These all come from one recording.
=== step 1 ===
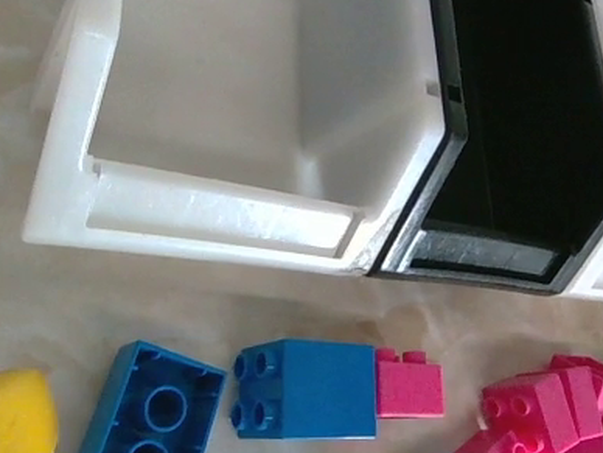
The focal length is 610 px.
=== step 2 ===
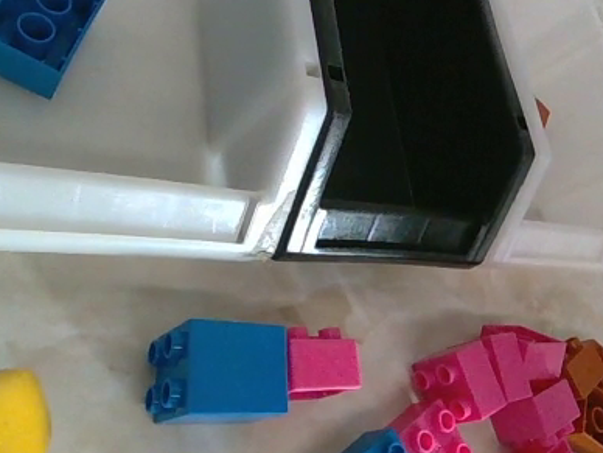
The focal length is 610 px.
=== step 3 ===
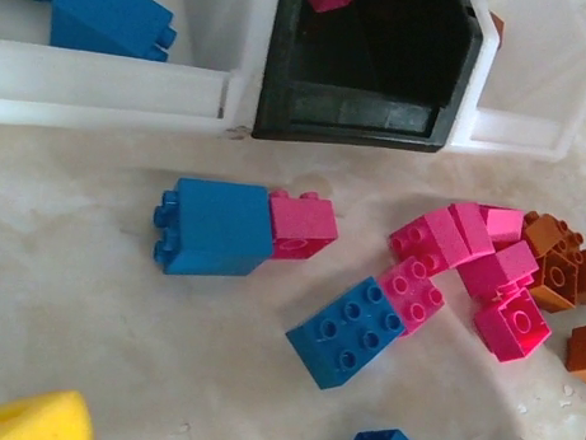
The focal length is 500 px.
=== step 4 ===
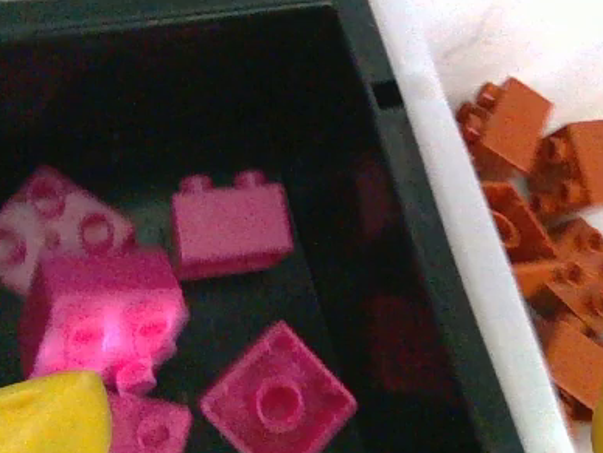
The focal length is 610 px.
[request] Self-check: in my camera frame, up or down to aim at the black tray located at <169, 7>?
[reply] up
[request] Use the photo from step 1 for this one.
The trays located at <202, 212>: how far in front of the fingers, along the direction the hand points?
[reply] 10.0 cm
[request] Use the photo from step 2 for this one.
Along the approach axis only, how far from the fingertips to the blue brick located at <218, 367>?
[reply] 9.0 cm
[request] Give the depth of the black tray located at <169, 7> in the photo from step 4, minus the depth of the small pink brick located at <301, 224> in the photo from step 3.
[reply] -8.8 cm
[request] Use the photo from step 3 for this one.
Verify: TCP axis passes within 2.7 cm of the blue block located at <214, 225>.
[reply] no
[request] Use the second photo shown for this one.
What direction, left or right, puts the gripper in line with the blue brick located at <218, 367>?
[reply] left
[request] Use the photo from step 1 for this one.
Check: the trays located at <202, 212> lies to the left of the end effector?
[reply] yes
